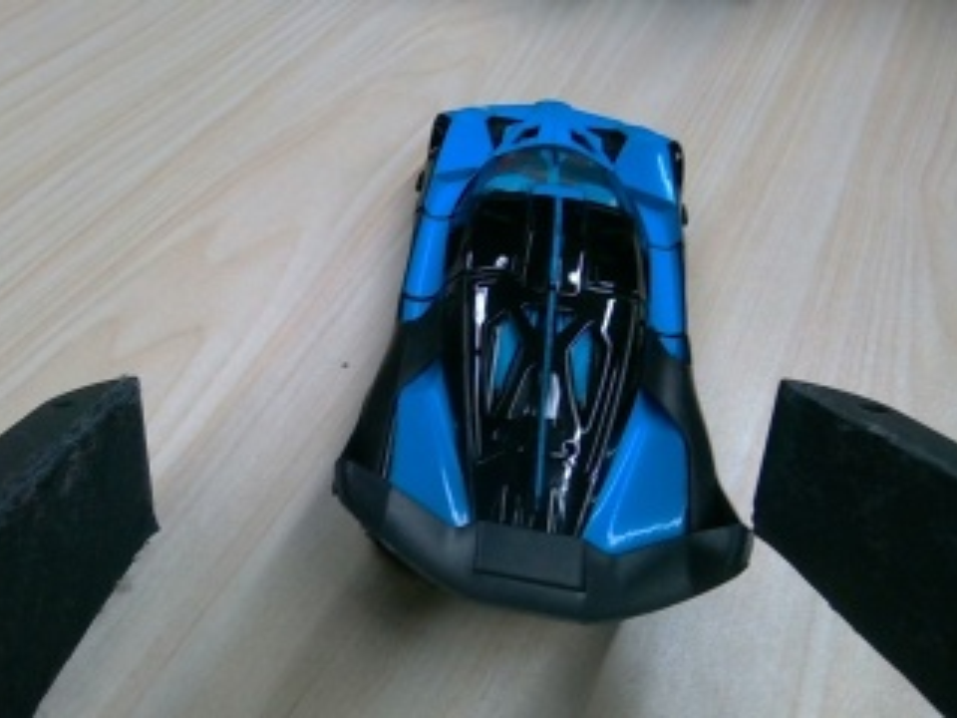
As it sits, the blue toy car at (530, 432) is 1.4 inches tall.
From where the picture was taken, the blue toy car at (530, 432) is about 4.6 inches away.
